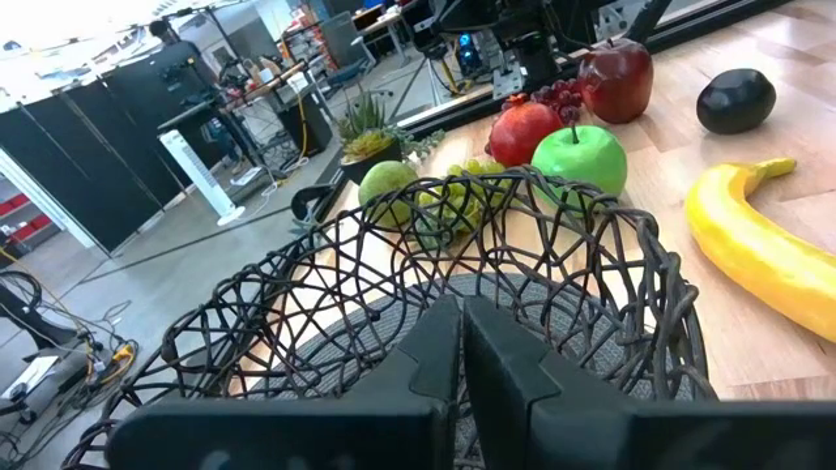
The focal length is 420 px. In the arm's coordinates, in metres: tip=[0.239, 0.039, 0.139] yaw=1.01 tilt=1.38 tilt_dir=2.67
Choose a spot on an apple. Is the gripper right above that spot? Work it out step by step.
Apple: pixel (617, 71)
Going straight down, the gripper lands: below the image
Offset right in the image ≈ 0.153 m
Offset up in the image ≈ 0.325 m
Image right, in the arm's axes = (cos(yaw), sin(yaw)) = (cos(1.01), sin(1.01)) = (0.532, 0.847)
Image up, in the arm's axes = (-sin(yaw), cos(yaw)) = (-0.847, 0.532)
Move = offset right * image right + offset up * image up = 0.153 * (0.532, 0.847) + 0.325 * (-0.847, 0.532) = (-0.194, 0.302) m
New position = tip + move = (0.239, 0.039) + (-0.194, 0.302) = (0.045, 0.341) m
Distance to move = sqrt((-0.194)^2 + 0.302^2) = 0.359 m
Lined up (within 0.02 m)? 0.359 >= 0.02, so no
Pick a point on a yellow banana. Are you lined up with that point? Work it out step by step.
Yellow banana: pixel (771, 261)
Going straight down, the gripper lands: below the image
Offset right in the image ≈ 0.130 m
Offset up in the image ≈ 0.090 m
Image right, in the arm's axes = (cos(yaw), sin(yaw)) = (cos(1.01), sin(1.01)) = (0.532, 0.847)
Image up, in the arm's axes = (-sin(yaw), cos(yaw)) = (-0.847, 0.532)
Move = offset right * image right + offset up * image up = 0.130 * (0.532, 0.847) + 0.090 * (-0.847, 0.532) = (-0.007, 0.158) m
New position = tip + move = (0.239, 0.039) + (-0.007, 0.158) = (0.232, 0.197) m
Distance to move = sqrt((-0.007)^2 + 0.158^2) = 0.158 m
Lined up (within 0.02 m)? 0.158 >= 0.02, so no
